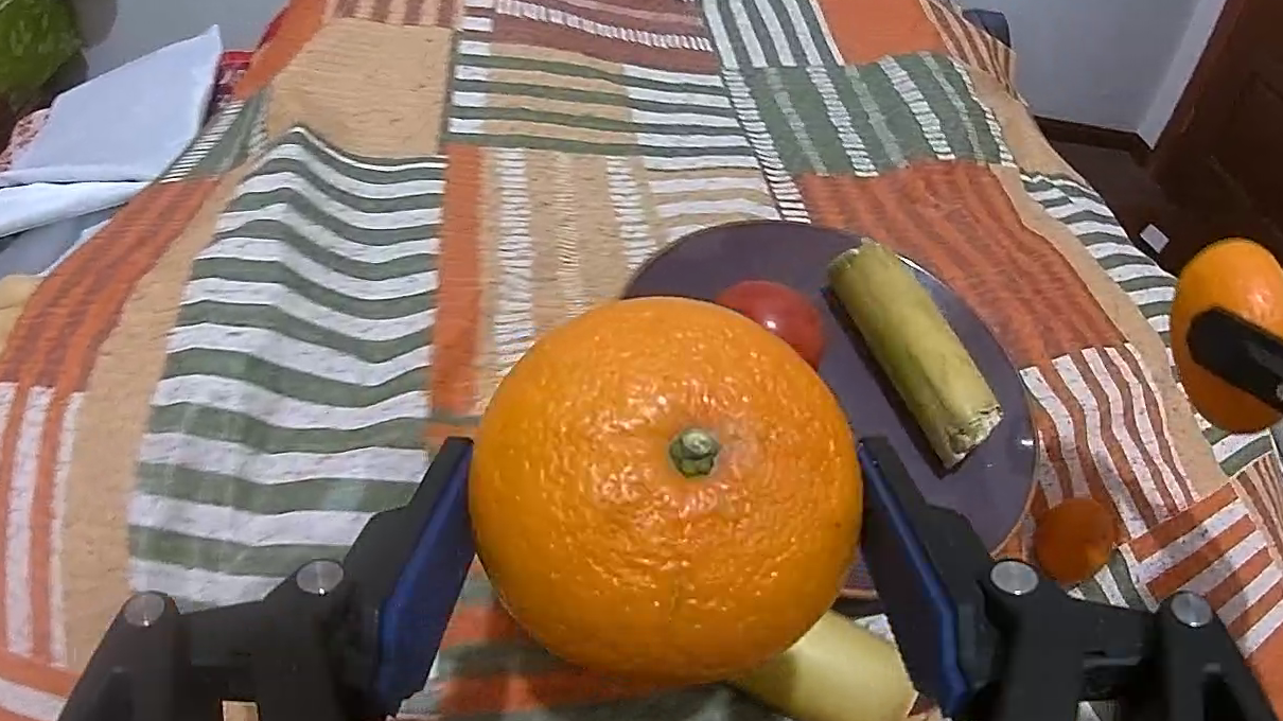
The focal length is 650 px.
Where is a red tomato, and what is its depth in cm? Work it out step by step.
Pixel: (776, 306)
Edges: (737, 284), (824, 340)
Span in pixels = √((824 - 737)² + (340 - 284)²) = 103 px
Actual span ≈ 4.0 cm
Depth = focal length · actual span / span in pixels = 650 · 4.0 / 103 = 25.2 cm
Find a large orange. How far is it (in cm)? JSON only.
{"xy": [665, 488], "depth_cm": 8.5}
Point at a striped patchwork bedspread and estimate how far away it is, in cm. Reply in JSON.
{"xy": [453, 148], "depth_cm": 35.9}
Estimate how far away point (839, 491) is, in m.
0.094
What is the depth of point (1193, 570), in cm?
22.4
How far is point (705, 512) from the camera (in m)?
0.084
